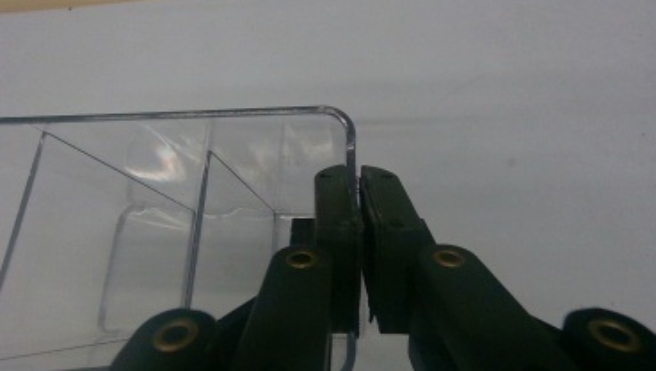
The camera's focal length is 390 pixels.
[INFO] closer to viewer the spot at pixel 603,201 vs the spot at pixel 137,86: spot at pixel 603,201
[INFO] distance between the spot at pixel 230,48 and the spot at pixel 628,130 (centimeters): 20.9
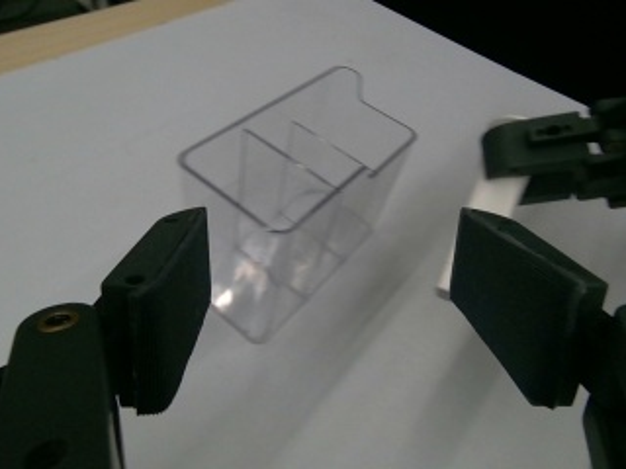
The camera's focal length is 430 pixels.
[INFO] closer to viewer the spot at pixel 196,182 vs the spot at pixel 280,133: spot at pixel 196,182
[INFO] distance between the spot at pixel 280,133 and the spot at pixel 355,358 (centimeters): 14.2
